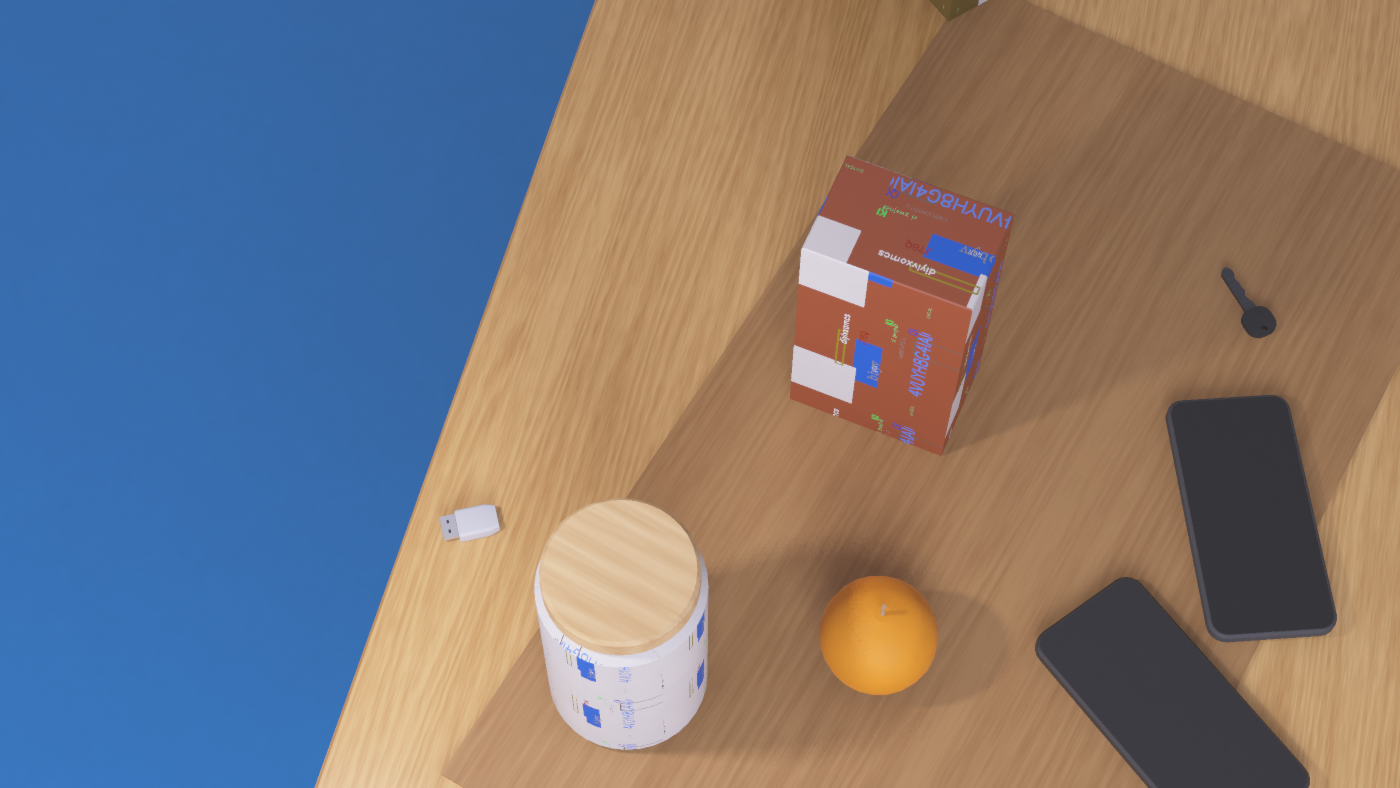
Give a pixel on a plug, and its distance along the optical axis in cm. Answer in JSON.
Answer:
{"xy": [470, 523], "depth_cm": 124.5}

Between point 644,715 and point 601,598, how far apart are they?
0.097 m

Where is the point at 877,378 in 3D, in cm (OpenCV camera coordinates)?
(9.9, -0.9, 122.8)

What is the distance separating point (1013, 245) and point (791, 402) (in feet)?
0.576

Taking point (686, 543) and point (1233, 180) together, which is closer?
point (686, 543)

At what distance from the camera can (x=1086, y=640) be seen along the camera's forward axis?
1.211m

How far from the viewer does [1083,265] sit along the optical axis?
52.59 inches

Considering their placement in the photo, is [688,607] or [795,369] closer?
[688,607]

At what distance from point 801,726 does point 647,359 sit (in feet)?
0.806

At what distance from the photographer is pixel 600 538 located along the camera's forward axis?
3.569 ft

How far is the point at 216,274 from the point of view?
2.222 meters

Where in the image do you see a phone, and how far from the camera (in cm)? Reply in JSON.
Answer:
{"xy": [1250, 519], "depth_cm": 124.6}

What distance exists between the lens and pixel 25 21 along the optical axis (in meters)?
2.374

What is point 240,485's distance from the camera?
210.9 cm

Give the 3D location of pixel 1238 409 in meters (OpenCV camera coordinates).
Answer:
(0.313, 0.009, 1.279)

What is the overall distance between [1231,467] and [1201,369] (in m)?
0.070

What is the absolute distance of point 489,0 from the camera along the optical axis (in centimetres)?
238.8

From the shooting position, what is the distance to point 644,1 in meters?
1.434

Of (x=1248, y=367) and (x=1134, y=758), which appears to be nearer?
(x=1134, y=758)
